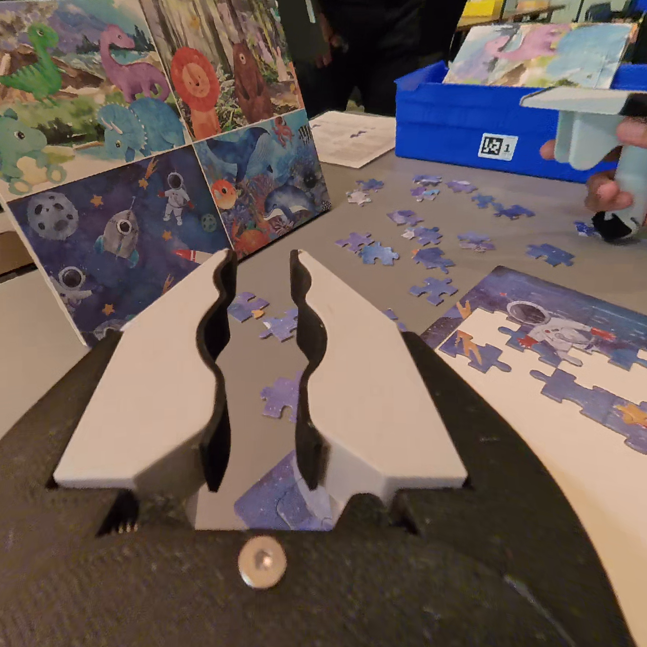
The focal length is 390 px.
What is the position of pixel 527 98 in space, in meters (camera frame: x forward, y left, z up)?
(0.331, -0.161, 0.184)

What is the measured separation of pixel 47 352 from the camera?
26.4cm

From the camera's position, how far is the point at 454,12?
79.21 inches

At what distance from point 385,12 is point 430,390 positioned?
3.773ft

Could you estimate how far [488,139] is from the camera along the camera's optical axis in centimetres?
52.6

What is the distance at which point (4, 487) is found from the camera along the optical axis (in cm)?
5.8

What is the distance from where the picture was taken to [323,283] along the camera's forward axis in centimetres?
11.5

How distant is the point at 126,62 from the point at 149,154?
0.217 feet

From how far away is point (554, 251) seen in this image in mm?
391

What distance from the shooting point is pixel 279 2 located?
1.302ft

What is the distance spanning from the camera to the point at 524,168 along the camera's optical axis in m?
0.531

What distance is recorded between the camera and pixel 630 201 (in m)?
0.367

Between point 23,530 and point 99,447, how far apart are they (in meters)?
0.015

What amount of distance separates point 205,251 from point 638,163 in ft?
1.199

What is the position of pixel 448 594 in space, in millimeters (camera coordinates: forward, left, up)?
(53, -14, -32)

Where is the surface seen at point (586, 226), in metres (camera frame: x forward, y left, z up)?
(0.430, -0.259, 0.101)

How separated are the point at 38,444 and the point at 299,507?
0.505 ft
